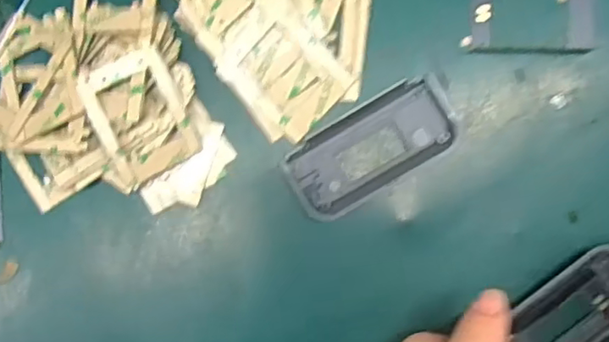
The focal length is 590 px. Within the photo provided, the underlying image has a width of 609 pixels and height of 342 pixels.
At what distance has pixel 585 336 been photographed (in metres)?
0.274

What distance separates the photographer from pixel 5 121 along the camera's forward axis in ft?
0.869

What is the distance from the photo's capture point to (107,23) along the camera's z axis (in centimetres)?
27.1

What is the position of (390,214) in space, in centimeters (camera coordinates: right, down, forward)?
(3.9, 2.1, 28.7)

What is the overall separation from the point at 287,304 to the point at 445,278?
0.250 ft

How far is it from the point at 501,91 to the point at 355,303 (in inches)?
4.59

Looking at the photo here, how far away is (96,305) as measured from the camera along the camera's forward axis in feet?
0.881

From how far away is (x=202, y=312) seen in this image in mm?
273

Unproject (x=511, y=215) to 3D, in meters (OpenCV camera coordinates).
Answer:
(0.093, 0.021, 0.285)

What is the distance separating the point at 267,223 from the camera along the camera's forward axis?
0.915 feet

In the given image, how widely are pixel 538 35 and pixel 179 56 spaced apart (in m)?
0.161

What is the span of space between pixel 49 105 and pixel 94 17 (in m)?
0.046

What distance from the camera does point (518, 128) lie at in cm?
28.3

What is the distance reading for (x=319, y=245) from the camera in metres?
0.283

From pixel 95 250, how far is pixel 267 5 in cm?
13.8

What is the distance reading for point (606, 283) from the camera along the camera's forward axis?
0.275 meters

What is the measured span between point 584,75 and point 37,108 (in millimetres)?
247

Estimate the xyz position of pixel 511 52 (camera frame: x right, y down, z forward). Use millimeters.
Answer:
(90, -52, 284)
